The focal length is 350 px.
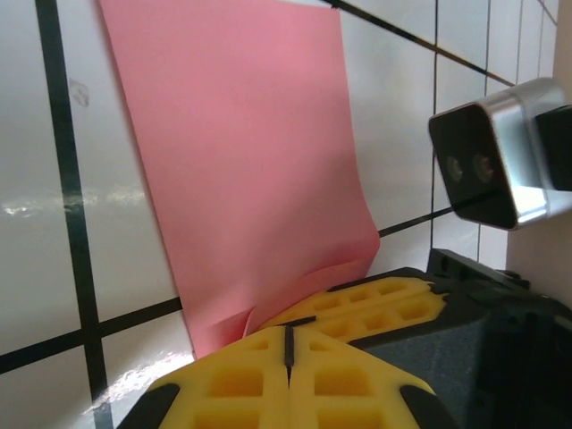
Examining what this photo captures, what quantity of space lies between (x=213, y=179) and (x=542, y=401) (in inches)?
4.47

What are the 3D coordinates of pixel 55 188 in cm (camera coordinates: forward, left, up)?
(7.7, 5.0, 0.6)

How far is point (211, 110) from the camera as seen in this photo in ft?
0.339

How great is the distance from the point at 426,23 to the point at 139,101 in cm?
17.8

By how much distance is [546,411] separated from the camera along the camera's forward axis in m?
0.098

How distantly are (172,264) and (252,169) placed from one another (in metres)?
0.040

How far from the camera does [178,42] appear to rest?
3.71 inches

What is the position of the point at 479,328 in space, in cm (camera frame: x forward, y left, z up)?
(9.4, -5.2, -3.0)

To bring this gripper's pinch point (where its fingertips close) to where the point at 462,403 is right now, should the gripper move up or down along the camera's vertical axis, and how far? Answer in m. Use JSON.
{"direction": "down", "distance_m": 0.017}

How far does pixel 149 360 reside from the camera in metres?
0.096

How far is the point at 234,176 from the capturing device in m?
0.112

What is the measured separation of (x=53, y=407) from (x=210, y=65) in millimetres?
95

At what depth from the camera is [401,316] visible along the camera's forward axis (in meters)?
0.111

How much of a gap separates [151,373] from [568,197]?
128 mm

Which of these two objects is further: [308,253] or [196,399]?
[308,253]

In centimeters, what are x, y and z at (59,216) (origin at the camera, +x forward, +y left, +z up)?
(7.8, 5.0, 0.0)

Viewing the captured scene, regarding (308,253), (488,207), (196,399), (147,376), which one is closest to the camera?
(196,399)

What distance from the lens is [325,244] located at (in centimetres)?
14.7

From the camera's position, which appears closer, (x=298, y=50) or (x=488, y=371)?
(x=488, y=371)

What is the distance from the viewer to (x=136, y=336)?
0.093m

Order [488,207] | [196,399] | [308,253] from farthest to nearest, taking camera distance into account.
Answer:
[308,253] → [488,207] → [196,399]

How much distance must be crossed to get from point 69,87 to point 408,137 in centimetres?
16.4

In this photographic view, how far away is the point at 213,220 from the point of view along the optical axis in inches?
4.22

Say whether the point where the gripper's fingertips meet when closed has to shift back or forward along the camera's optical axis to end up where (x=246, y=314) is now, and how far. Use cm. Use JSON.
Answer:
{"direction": "forward", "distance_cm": 2.6}

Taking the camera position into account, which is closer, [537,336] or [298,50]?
[537,336]

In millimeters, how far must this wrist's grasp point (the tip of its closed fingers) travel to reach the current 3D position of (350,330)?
23

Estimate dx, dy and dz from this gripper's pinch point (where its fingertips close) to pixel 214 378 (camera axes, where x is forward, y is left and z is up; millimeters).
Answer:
(-24, 15, 2)
